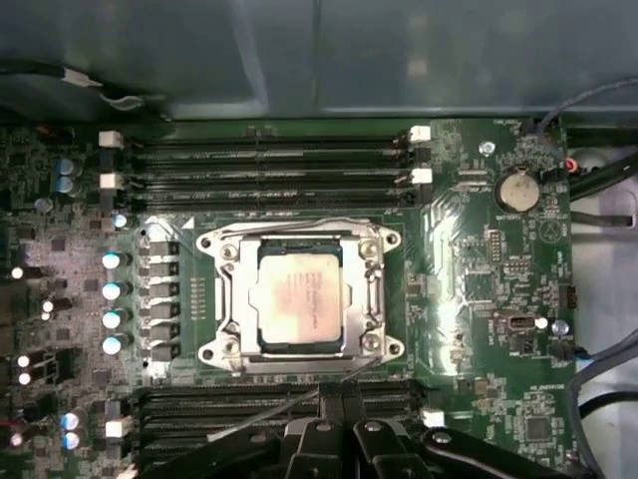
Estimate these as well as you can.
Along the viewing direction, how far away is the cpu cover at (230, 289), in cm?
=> 19.4 cm
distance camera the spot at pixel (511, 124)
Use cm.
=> 20.7 cm
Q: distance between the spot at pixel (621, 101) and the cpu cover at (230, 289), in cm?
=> 21.4 cm
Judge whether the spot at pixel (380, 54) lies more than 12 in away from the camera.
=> no
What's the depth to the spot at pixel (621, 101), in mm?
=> 193 mm
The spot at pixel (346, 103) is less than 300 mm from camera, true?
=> yes
